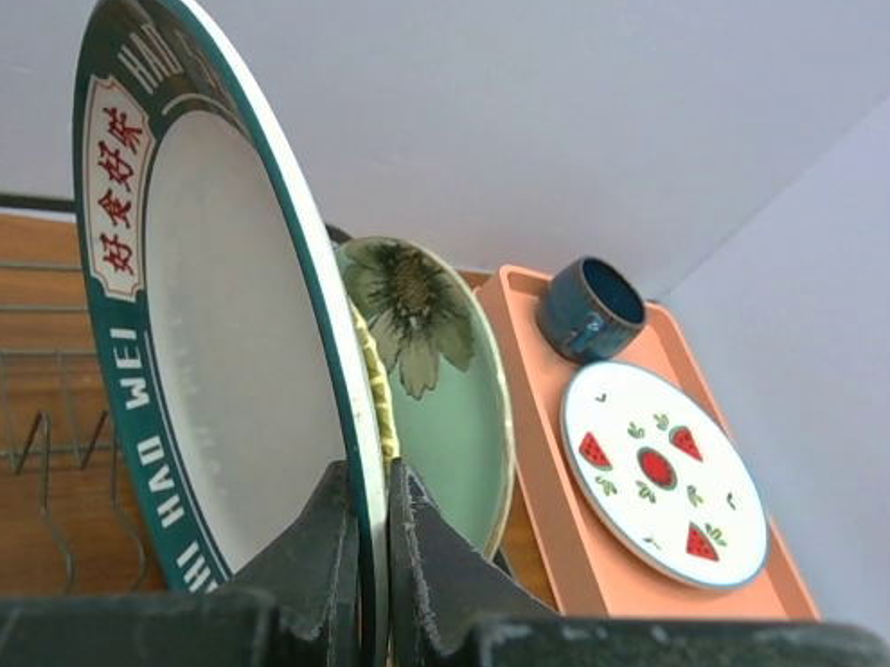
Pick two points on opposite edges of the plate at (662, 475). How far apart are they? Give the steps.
Physical span ≈ 20.4 cm
Edge pixels: (586, 367), (739, 585)
Span in pixels = √((739 - 586)² + (585 - 367)²) = 266 px
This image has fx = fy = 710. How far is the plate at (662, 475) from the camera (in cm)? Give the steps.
Depth = focal length × physical span / span in pixels = 710 × 20.4 / 266 = 54.5 cm
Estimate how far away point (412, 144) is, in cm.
51.2
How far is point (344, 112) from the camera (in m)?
0.471
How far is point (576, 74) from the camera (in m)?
0.499
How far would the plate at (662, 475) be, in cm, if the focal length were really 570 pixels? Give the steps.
Depth = focal length × physical span / span in pixels = 570 × 20.4 / 266 = 43.7 cm
